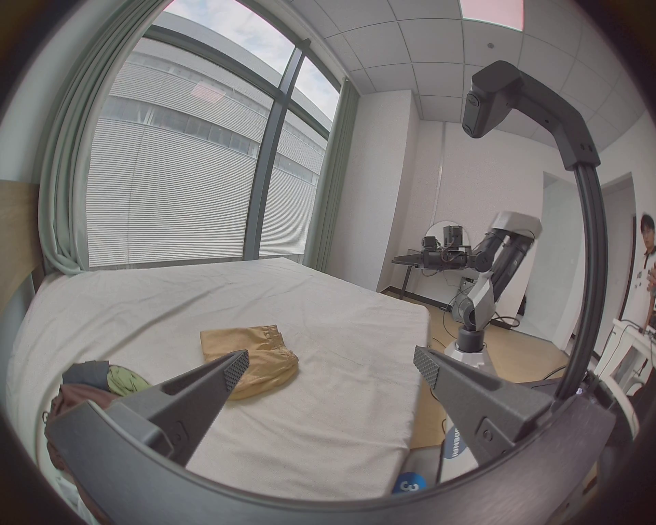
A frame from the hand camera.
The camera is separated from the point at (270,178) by one hundred forty-nine centimetres.
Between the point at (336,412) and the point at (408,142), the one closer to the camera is the point at (336,412).
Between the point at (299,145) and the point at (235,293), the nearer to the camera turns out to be the point at (235,293).
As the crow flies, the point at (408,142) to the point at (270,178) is one hundred eighty-two centimetres.
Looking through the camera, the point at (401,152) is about one hundred eighty-nine centimetres away.
